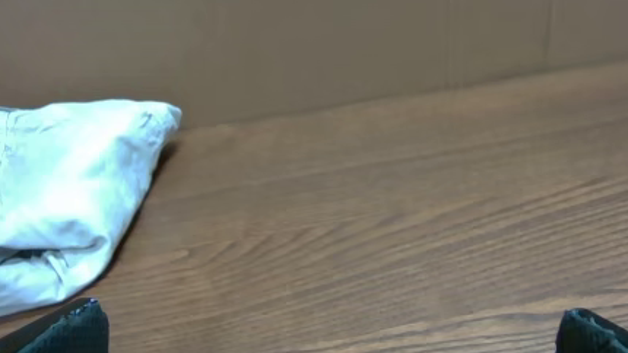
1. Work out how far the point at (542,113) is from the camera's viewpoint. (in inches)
21.0 inches
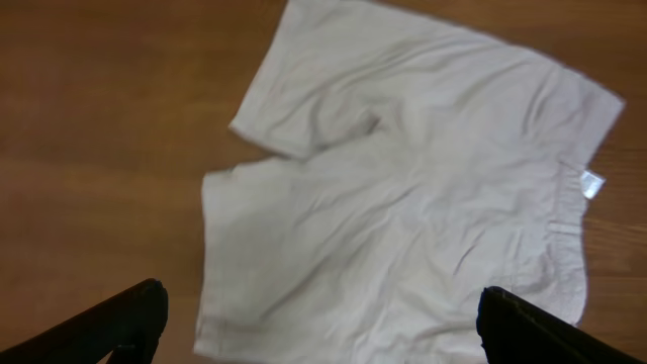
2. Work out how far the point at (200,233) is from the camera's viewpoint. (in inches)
18.3 inches
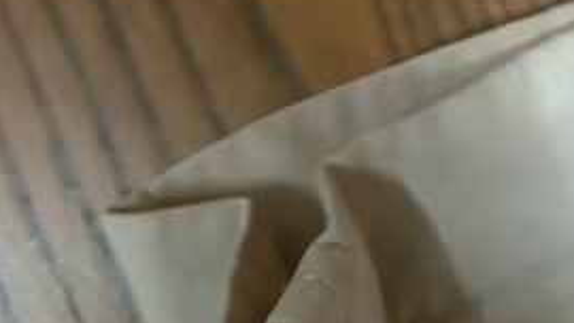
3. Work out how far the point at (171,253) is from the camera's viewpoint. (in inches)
3.7 inches
